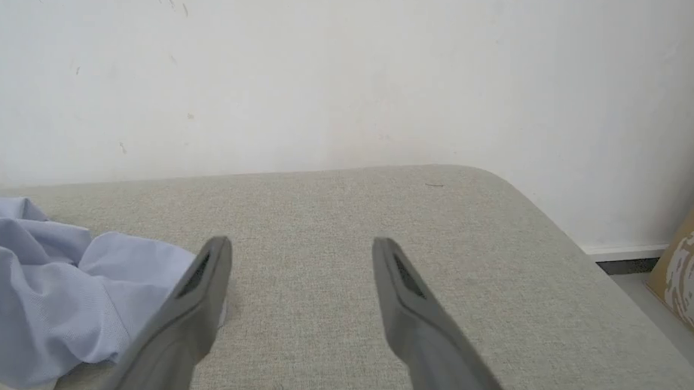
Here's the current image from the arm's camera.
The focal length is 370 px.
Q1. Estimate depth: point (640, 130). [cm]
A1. Its depth is about 70.4 cm.

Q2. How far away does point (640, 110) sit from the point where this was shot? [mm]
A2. About 679 mm.

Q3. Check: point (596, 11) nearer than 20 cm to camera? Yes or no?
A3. no

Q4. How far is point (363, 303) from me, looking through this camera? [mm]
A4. Point (363, 303) sits about 295 mm away.

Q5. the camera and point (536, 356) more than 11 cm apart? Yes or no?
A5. yes

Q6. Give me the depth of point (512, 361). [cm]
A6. That's 26.6 cm.

